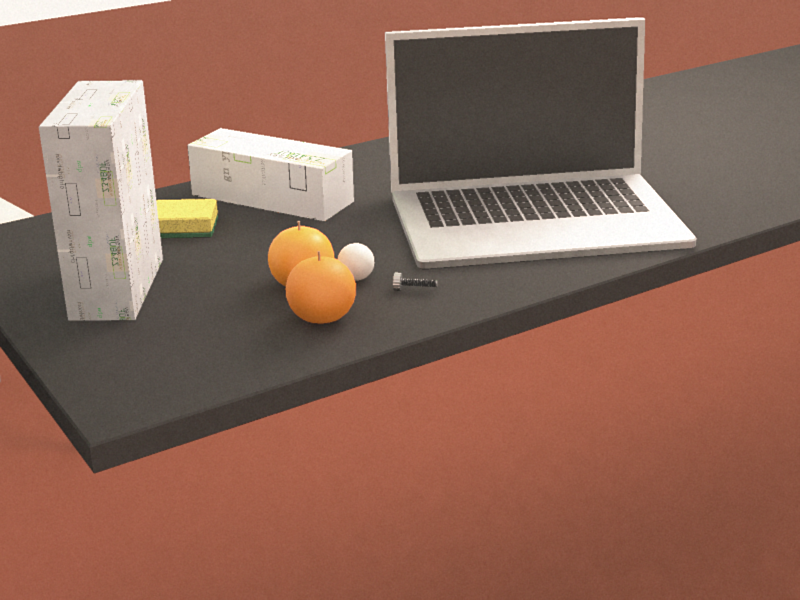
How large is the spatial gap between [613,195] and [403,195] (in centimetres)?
25.7

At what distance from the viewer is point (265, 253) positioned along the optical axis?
1438 millimetres

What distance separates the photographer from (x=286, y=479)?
94.30 inches

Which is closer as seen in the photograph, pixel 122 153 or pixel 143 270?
pixel 122 153

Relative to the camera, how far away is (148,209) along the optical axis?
1358 mm

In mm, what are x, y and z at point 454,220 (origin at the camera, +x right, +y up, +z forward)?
(64, 93, 1480)

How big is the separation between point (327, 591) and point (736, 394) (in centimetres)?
102.7

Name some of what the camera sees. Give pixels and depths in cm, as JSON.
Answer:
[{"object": "laptop", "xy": [522, 144], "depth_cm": 157.3}, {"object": "sponge", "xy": [187, 218], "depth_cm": 147.2}]

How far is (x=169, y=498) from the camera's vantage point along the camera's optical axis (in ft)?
7.700

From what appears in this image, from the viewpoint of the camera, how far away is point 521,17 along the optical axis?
5.547 meters

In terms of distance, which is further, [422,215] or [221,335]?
[422,215]

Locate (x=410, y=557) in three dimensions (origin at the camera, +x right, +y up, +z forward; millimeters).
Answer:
(18, -443, 2177)

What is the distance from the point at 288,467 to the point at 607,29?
1.199 m

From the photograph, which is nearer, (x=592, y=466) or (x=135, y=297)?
(x=135, y=297)

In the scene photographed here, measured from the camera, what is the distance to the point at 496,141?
5.141 feet

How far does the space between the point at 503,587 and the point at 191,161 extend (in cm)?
93.9

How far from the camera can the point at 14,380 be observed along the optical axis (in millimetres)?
2754

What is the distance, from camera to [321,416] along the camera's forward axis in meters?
2.596
